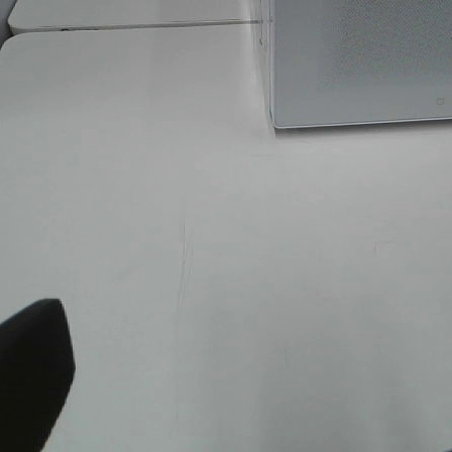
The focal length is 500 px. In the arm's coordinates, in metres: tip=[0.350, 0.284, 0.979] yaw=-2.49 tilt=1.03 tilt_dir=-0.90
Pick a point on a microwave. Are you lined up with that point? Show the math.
Microwave: pixel (357, 53)
Where the gripper would land if it went straight down: below the picture
Offset right in the picture ≈ 0.076 m
Offset up in the picture ≈ 0.344 m
Picture right, in the arm's axes = (cos(yaw), sin(yaw)) = (cos(-2.49), sin(-2.49)) = (-0.795, -0.606)
Picture up, in the arm's axes = (-sin(yaw), cos(yaw)) = (0.606, -0.795)
Move = offset right × picture right + offset up × picture up = 0.076 × (-0.795, -0.606) + 0.344 × (0.606, -0.795) = (0.148, -0.320) m
Target = tip + move = (0.350, 0.284) + (0.148, -0.320) = (0.498, -0.036) m
Length of the move = √(0.148² + (-0.320)²) = 0.353 m
Lined up (within 0.02 m)? 0.353 ≥ 0.02, so no
